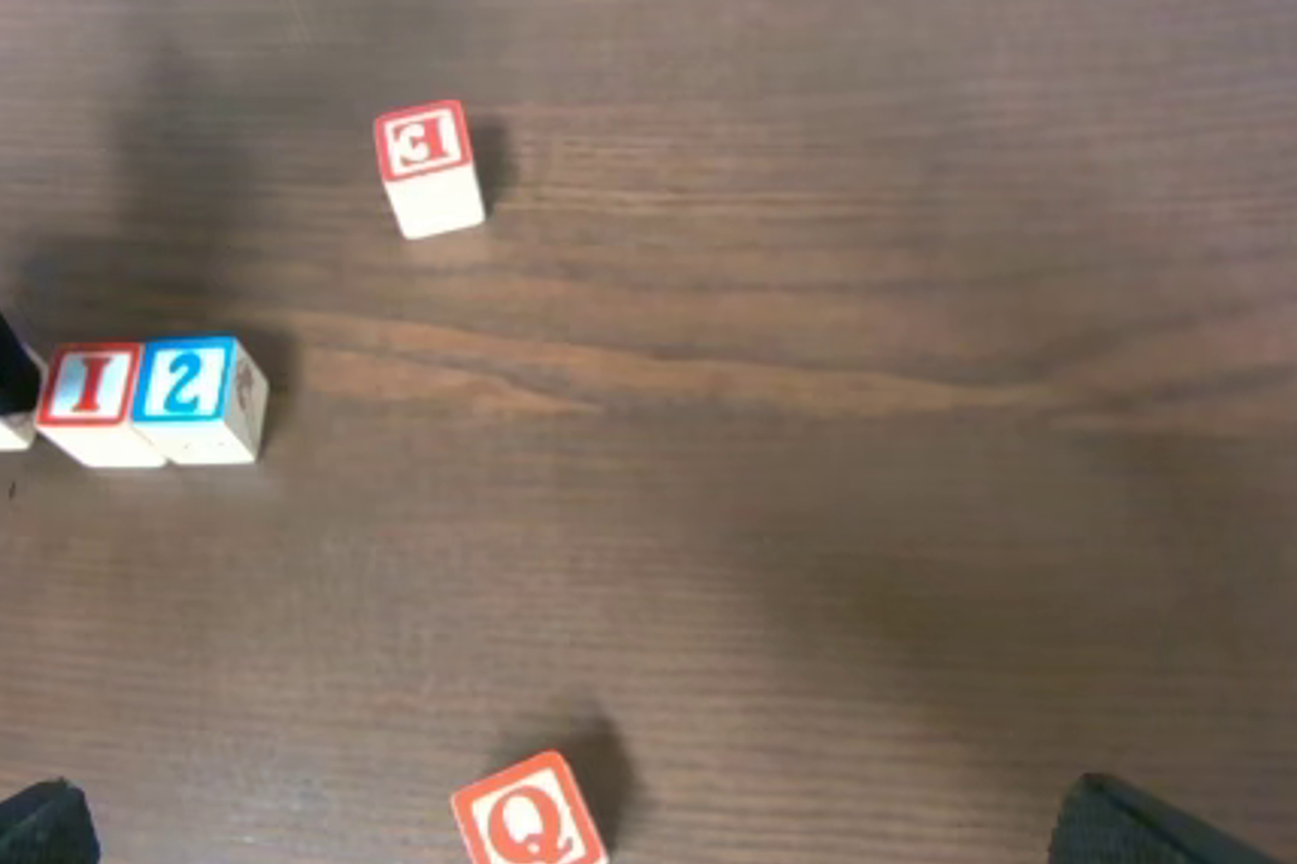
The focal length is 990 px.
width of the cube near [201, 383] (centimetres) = 3.8
